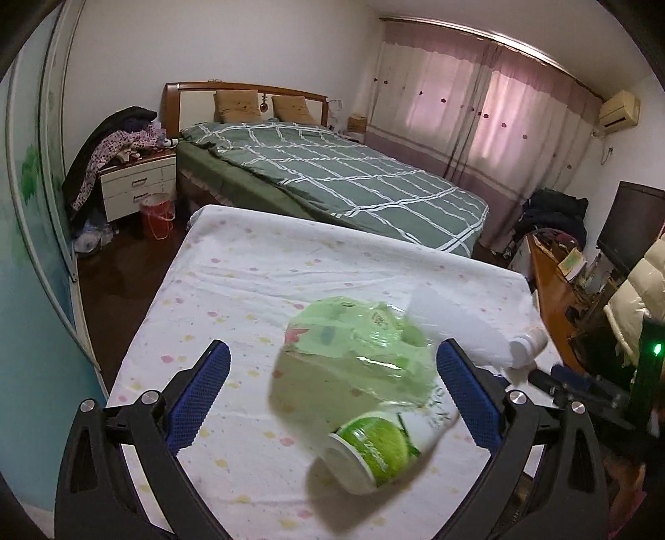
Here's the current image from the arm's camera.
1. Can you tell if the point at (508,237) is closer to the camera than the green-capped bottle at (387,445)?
No
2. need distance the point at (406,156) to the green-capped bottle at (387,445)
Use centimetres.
338.4 centimetres
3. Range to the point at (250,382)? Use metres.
0.196 metres
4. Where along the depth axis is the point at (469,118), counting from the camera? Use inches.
89.1 inches
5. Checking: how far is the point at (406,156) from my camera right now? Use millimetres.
2949 millimetres
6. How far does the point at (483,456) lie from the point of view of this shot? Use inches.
6.6 inches
